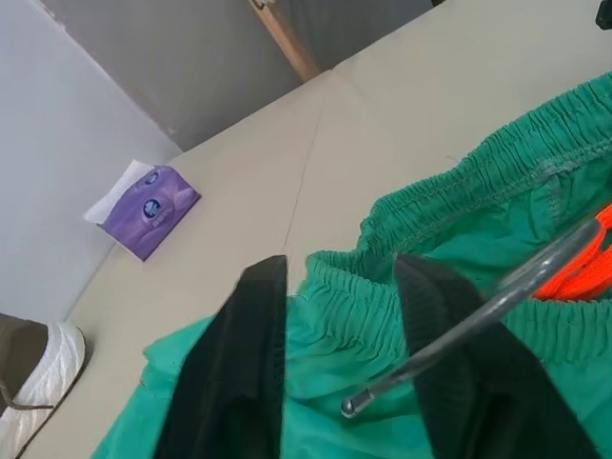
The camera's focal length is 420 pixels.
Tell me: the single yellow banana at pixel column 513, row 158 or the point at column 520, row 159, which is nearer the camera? not in view
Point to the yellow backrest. not in view
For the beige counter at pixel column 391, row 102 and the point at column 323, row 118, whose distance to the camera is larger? point at column 323, row 118
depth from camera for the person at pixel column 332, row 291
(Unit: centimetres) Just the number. not found
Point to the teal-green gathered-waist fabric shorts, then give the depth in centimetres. column 475, row 214, 20.3 cm
